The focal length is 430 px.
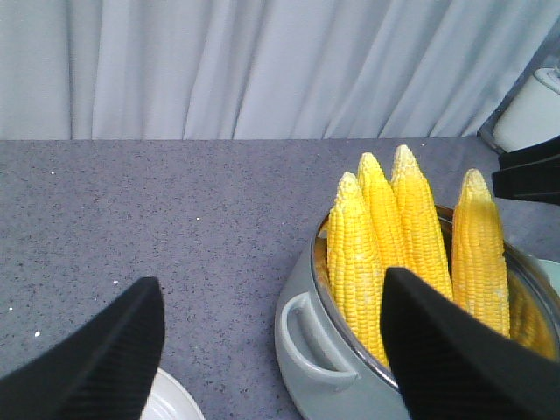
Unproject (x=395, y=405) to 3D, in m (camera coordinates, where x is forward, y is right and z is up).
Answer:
(0.295, 0.085, -0.145)

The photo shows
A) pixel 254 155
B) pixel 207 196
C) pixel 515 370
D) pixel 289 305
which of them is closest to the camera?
pixel 515 370

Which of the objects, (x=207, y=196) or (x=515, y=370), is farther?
(x=207, y=196)

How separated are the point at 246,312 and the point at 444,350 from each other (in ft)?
1.319

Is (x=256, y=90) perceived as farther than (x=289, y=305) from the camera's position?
Yes

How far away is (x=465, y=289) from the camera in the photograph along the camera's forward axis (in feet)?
1.361

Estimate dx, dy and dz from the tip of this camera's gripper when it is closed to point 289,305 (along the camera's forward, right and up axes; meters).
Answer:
(0.209, 0.015, -0.057)

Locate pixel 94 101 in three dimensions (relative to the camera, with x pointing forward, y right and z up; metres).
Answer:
(0.599, -0.241, 0.124)

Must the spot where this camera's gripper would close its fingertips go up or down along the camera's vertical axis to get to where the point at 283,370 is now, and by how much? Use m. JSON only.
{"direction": "down", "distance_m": 0.129}

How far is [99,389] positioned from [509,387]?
6.7 centimetres

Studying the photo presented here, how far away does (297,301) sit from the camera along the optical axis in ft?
1.106

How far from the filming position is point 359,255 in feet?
1.174

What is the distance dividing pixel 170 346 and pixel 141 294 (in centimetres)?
34.6

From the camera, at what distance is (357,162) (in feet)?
2.510

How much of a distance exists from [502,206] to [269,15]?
0.520 m

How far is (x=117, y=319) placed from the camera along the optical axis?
0.090m

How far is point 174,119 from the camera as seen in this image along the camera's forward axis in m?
0.667

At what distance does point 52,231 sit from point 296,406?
0.322 meters

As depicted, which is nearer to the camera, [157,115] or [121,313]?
[121,313]

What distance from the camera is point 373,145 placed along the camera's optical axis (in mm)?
825

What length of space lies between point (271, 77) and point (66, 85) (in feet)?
0.944

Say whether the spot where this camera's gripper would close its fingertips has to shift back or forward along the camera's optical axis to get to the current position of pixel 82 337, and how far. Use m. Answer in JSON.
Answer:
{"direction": "back", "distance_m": 0.036}

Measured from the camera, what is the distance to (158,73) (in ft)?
2.000

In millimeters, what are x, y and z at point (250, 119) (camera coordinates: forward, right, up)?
(710, -30, 119)

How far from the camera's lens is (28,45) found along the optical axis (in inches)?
20.33

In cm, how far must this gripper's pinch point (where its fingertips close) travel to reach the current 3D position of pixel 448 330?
5.0

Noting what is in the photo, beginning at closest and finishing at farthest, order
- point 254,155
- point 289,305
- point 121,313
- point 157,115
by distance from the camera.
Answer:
1. point 121,313
2. point 289,305
3. point 157,115
4. point 254,155
